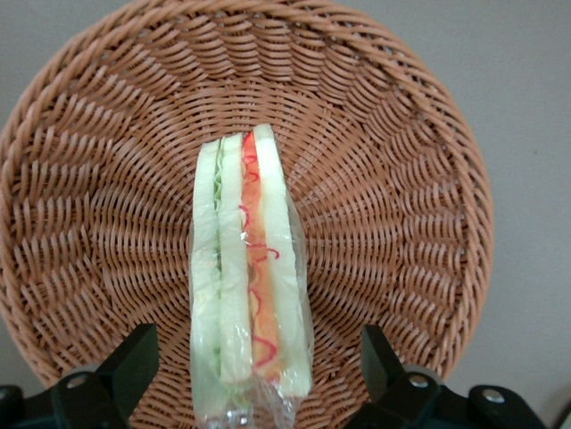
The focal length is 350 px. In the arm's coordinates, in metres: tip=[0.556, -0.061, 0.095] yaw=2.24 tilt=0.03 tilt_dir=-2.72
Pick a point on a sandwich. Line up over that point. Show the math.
Sandwich: at (251, 286)
Going straight down, the gripper lands at: (262, 330)
Offset right in the image ≈ -0.003 m
Offset up in the image ≈ 0.027 m
Image right, in the arm's axes = (cos(yaw), sin(yaw)) = (cos(2.24), sin(2.24)) = (-0.620, 0.784)
Image up, in the arm's axes = (-sin(yaw), cos(yaw)) = (-0.784, -0.620)
Move = offset right · image right + offset up · image up = -0.003 · (-0.620, 0.784) + 0.027 · (-0.784, -0.620) = (-0.019, -0.019) m
Target = tip + move = (0.556, -0.061) + (-0.019, -0.019) = (0.537, -0.080) m
Distance to move = √((-0.019)² + (-0.019)²) = 0.027 m
Lined up to begin with (within 0.02 m)? 0.027 ≥ 0.02, so no
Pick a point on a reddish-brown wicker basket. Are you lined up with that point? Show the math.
Reddish-brown wicker basket: at (393, 179)
Going straight down, the gripper lands at: (262, 330)
Offset right in the image ≈ 0.085 m
Offset up in the image ≈ 0.069 m
Image right, in the arm's axes = (cos(yaw), sin(yaw)) = (cos(2.24), sin(2.24)) = (-0.620, 0.784)
Image up, in the arm's axes = (-sin(yaw), cos(yaw)) = (-0.784, -0.620)
Move = offset right · image right + offset up · image up = 0.085 · (-0.620, 0.784) + 0.069 · (-0.784, -0.620) = (-0.107, 0.024) m
Target = tip + move = (0.556, -0.061) + (-0.107, 0.024) = (0.449, -0.037) m
Distance to move = √((-0.107)² + 0.024²) = 0.110 m
Lined up (within 0.02 m)? 0.110 ≥ 0.02, so no
